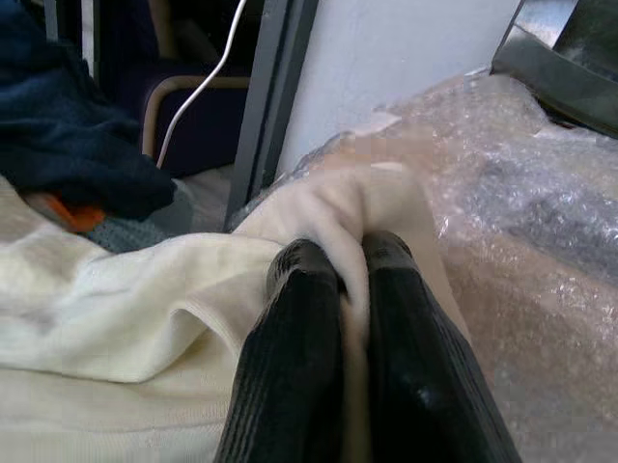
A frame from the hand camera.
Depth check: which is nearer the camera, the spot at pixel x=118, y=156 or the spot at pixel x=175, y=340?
The spot at pixel x=175, y=340
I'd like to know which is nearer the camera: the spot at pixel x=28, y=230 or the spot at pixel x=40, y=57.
The spot at pixel x=28, y=230
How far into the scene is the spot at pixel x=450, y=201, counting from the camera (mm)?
217 mm
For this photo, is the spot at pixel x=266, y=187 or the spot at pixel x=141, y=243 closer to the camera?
The spot at pixel x=141, y=243
